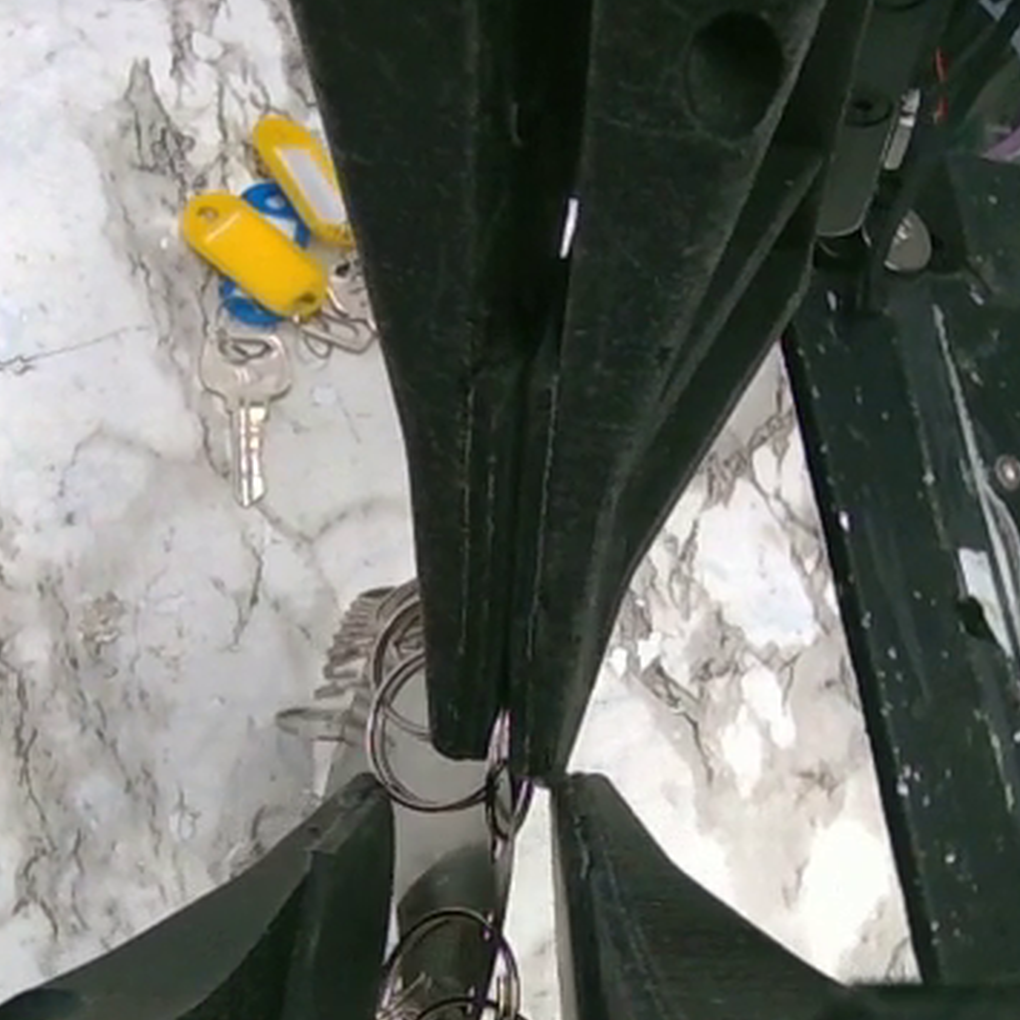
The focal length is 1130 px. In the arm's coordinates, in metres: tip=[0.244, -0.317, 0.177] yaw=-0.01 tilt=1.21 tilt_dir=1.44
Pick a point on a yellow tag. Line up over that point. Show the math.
Yellow tag: pixel (219, 225)
Going straight down, the gripper lands at: (473, 798)
Gap right in the image ≈ -0.039 m
Gap up in the image ≈ 0.195 m
Image right, in the arm's axes = (cos(yaw), sin(yaw)) = (cos(-0.01), sin(-0.01)) = (1.000, -0.010)
Image up, in the arm's axes = (-sin(yaw), cos(yaw)) = (0.010, 1.000)
Move = gap right × image right + gap up × image up = -0.039 × (1.000, -0.010) + 0.195 × (0.010, 1.000) = (-0.037, 0.195) m
New position = tip + move = (0.244, -0.317) + (-0.037, 0.195) = (0.207, -0.122) m
Distance to move = √((-0.037)² + 0.195²) = 0.198 m
Lined up to begin with (within 0.02 m)? 0.198 ≥ 0.02, so no
